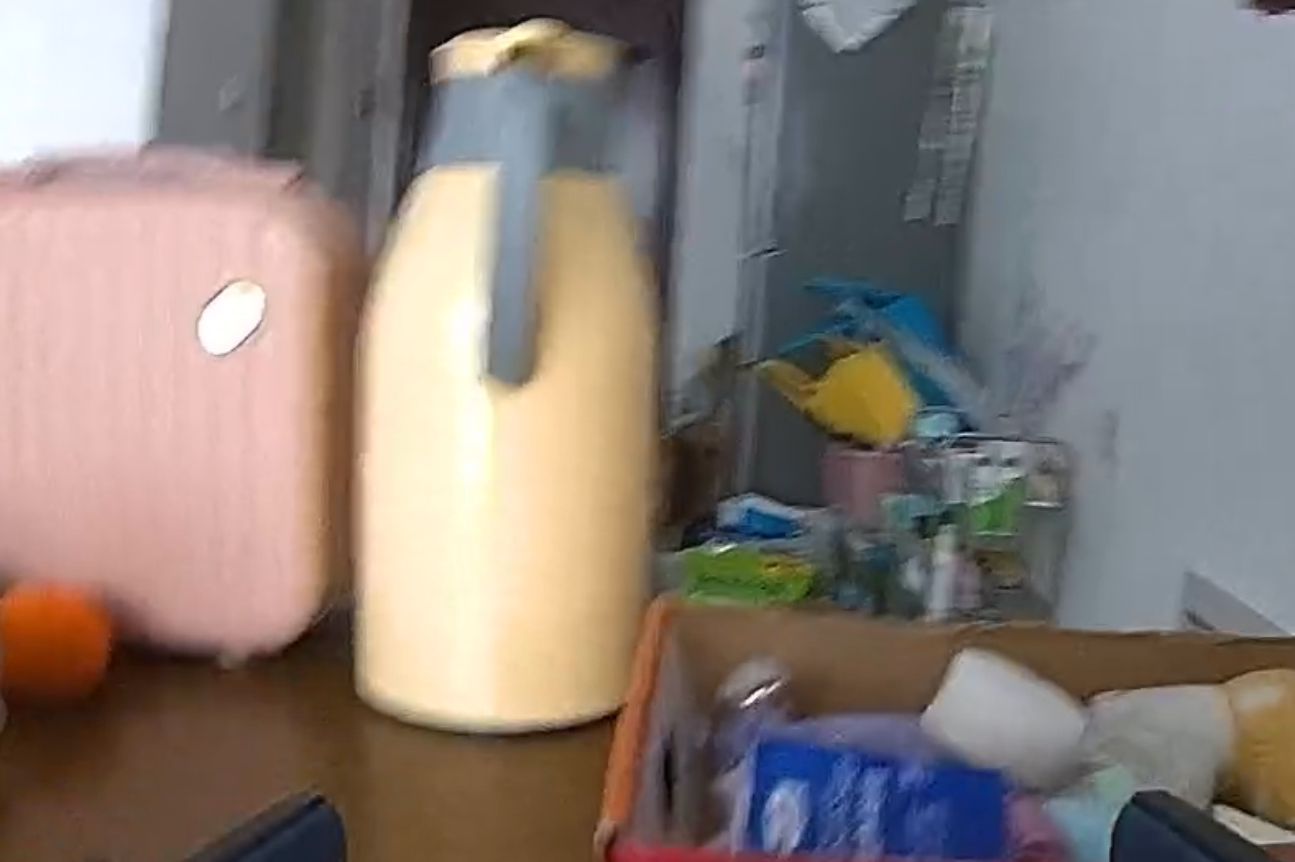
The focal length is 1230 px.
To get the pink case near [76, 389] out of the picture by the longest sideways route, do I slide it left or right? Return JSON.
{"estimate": "right"}

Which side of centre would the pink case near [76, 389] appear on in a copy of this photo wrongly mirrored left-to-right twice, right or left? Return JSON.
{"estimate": "left"}

